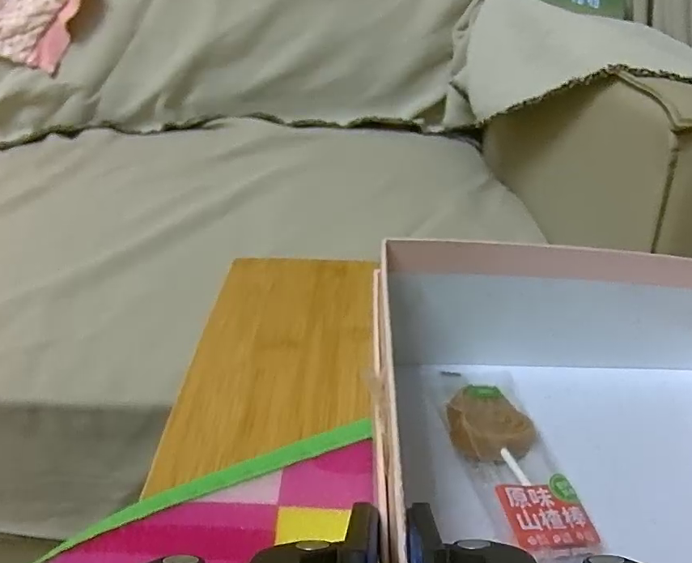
- What is the Euclidean distance between the surface at (666, 61) and the surface at (660, 6)?
- about 17.0 in
- how far the surface at (476, 435) from the surface at (665, 520)
- about 3.2 in
- How far from the camera would you say the surface at (660, 6) is?
- about 28.6 in
